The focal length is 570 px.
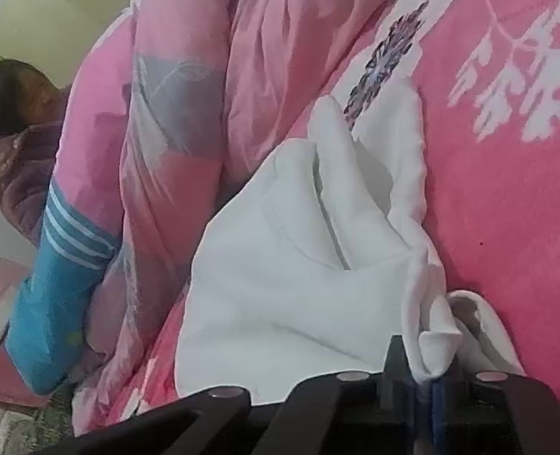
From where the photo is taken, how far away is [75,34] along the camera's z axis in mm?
2256

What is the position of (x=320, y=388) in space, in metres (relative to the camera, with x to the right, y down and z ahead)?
(0.006, 0.027, 0.096)

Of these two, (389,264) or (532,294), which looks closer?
(532,294)

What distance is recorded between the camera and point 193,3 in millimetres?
801

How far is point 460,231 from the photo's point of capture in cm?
18.7

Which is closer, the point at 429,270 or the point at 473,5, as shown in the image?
the point at 429,270

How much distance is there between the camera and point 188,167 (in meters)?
0.82

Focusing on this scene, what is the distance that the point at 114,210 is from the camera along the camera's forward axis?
2.931 feet

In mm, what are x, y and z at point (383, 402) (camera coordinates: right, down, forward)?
(17, 30, 95)

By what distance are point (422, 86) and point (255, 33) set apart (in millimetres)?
468

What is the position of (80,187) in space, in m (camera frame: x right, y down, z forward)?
(-0.319, -0.060, 0.884)

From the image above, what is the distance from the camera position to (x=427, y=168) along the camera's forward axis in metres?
0.24

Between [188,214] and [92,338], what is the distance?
0.33 m

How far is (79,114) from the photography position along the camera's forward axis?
0.92 m

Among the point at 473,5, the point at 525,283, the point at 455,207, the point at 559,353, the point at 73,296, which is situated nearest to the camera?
the point at 559,353

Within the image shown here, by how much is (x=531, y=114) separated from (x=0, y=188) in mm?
1296

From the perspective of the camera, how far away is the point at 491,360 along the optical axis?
0.423ft

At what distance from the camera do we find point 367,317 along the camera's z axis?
0.16m

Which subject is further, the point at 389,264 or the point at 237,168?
the point at 237,168

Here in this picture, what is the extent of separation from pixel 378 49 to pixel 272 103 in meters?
0.22

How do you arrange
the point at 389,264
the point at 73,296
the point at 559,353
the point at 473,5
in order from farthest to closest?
the point at 73,296, the point at 473,5, the point at 389,264, the point at 559,353

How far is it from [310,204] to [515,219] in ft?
0.26

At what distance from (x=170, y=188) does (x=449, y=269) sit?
67.4 cm
